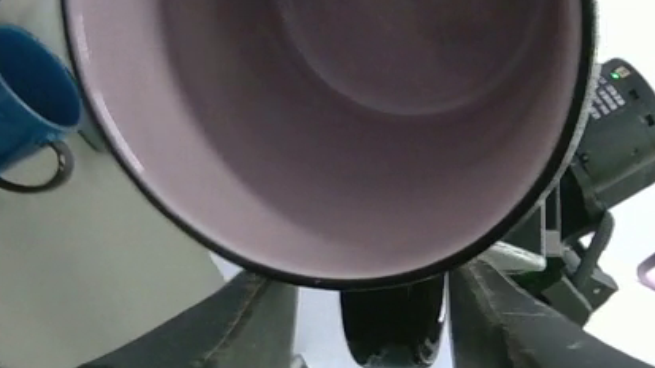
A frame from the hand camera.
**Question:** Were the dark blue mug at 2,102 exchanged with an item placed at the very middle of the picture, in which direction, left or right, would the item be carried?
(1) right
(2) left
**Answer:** 2

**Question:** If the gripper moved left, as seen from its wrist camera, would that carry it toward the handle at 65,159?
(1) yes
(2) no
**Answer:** 1

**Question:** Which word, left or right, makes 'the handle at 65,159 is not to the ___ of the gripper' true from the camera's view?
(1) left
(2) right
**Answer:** 2

